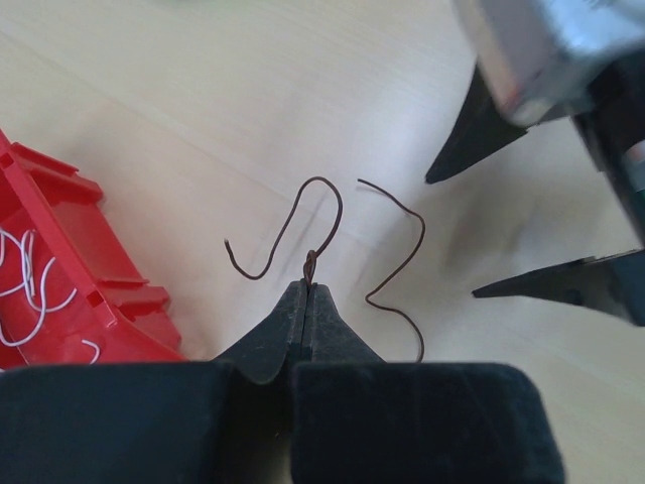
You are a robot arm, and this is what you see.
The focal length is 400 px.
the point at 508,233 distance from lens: 26 centimetres.
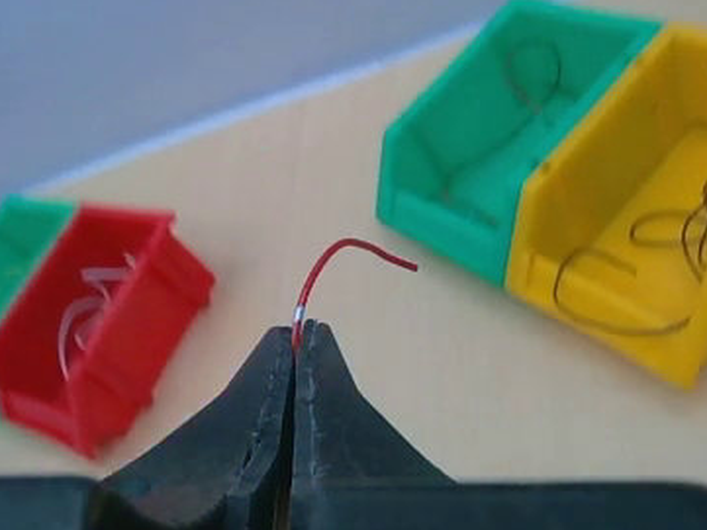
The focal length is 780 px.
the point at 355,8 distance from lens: 67 centimetres.
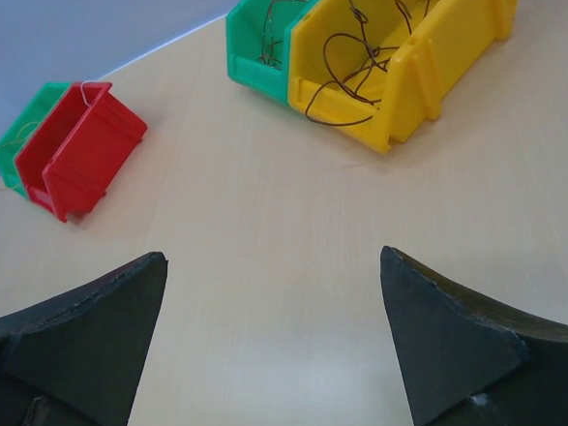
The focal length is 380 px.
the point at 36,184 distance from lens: 53 centimetres.
